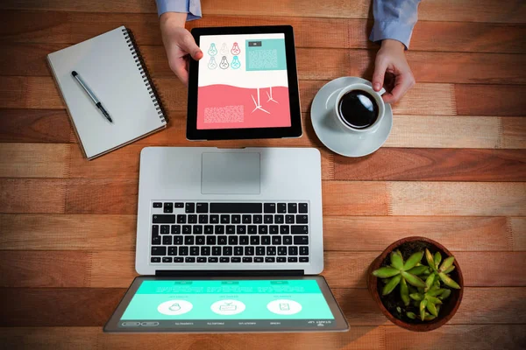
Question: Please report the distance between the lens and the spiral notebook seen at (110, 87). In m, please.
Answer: 0.845 meters

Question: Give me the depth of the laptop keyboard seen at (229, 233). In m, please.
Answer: 0.788 meters

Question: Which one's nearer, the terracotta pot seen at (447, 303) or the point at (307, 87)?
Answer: The terracotta pot seen at (447, 303)

